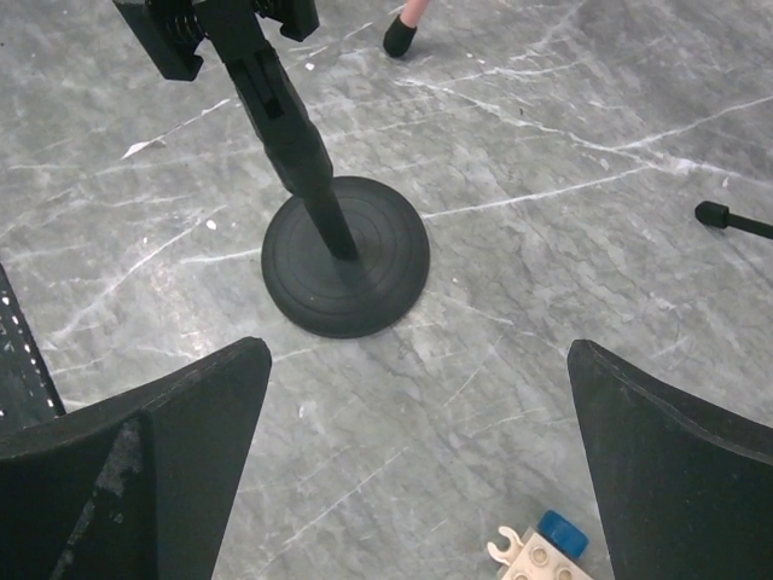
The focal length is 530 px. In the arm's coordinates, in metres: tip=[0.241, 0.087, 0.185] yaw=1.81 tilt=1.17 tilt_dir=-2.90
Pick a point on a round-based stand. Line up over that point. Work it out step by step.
Round-based stand: pixel (344, 299)
Where the gripper would land: (431, 406)
Offset right in the picture ≈ -0.054 m
Offset up in the picture ≈ 0.066 m
Picture right, in the arm's axes = (cos(yaw), sin(yaw)) = (cos(1.81), sin(1.81)) = (-0.237, 0.972)
Picture up, in the arm's axes = (-sin(yaw), cos(yaw)) = (-0.972, -0.237)
Move = offset right × picture right + offset up × picture up = -0.054 × (-0.237, 0.972) + 0.066 × (-0.972, -0.237) = (-0.051, -0.068) m
Target = tip + move = (0.241, 0.087) + (-0.051, -0.068) = (0.190, 0.019) m
Length of the move = √((-0.051)² + (-0.068)²) = 0.085 m
Lined up before the move (within 0.02 m)? 0.085 ≥ 0.02, so no
